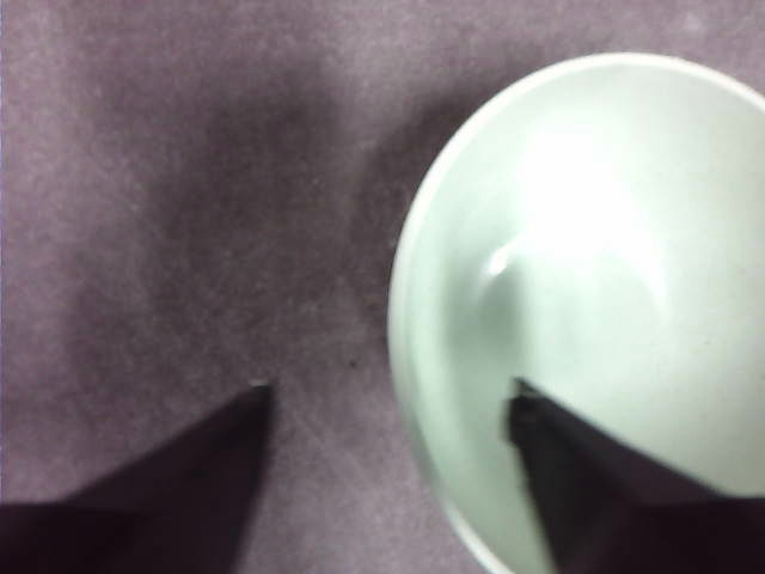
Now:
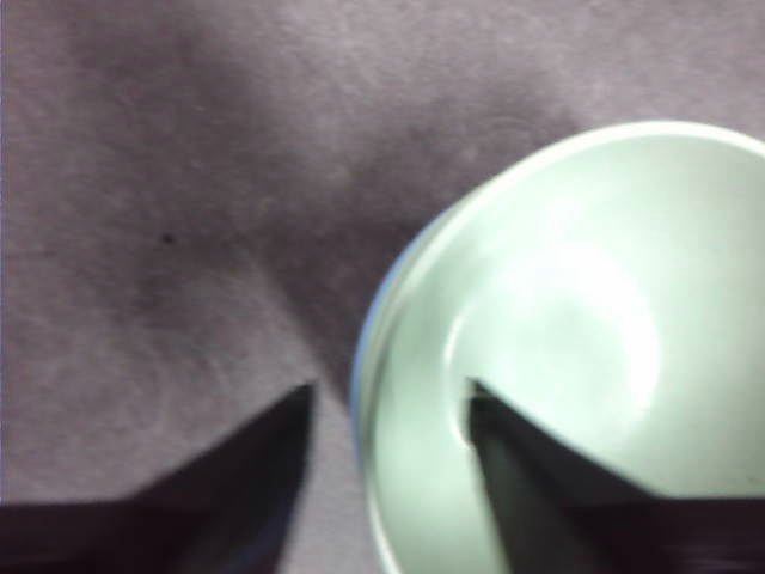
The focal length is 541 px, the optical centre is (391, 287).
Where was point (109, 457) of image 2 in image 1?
hidden
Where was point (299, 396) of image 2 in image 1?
on the gripper
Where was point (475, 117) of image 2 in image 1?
out of view
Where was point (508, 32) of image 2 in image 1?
out of view
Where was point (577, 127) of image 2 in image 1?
out of view
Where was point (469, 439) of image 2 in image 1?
on the gripper
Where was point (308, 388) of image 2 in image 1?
on the gripper
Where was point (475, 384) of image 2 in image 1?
on the gripper
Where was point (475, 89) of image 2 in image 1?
out of view
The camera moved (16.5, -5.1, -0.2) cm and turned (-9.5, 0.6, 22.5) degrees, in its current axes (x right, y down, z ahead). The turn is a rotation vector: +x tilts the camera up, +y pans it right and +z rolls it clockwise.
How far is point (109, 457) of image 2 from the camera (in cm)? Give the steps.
In image 1: hidden, so can't triangulate
Depth by eye ≈ 18.5 cm
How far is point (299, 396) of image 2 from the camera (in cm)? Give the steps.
In image 1: it moves with the camera, so can't triangulate
Depth by eye ≈ 12.0 cm
